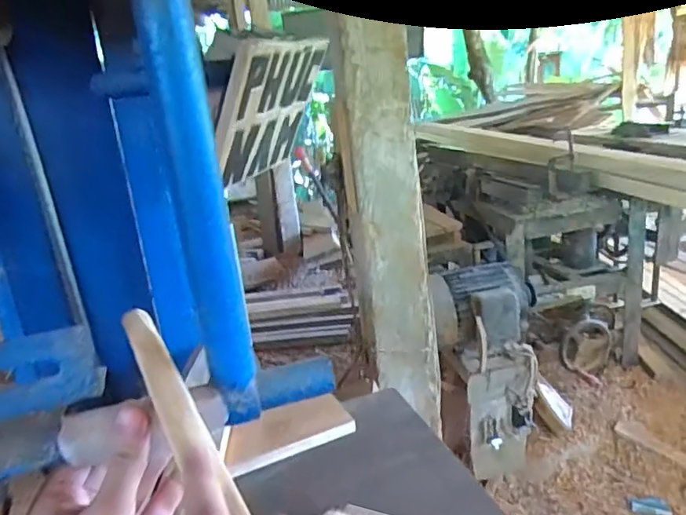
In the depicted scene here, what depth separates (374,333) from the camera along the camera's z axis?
1.236 m

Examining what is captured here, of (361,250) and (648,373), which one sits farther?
(648,373)

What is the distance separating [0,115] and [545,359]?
1718 mm

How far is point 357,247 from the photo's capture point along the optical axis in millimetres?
1210

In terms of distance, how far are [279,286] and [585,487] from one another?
5.433 feet

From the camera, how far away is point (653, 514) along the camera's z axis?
1427mm

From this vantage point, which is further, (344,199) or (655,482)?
(655,482)

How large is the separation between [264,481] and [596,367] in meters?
1.528

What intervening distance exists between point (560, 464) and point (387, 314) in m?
0.803

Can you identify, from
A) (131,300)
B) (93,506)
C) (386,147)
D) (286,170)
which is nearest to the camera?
(93,506)

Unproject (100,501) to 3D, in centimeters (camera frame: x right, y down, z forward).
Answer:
(-13.8, 13.9, 31.2)

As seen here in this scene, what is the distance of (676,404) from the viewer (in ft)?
5.550

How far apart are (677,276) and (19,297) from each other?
2.508 meters

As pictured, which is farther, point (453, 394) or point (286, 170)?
point (286, 170)

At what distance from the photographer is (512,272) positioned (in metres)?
1.483

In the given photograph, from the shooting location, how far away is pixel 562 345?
5.720ft

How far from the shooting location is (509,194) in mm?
1679

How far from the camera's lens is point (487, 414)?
139.9cm

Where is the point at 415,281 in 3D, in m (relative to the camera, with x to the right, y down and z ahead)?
(0.160, 0.053, 1.205)

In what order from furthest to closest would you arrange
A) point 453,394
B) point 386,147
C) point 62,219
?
point 453,394 > point 386,147 > point 62,219

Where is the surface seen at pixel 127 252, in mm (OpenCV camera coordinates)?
(-332, -8, 843)

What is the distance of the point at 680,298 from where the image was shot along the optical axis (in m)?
2.200

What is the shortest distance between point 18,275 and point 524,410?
1.201 meters
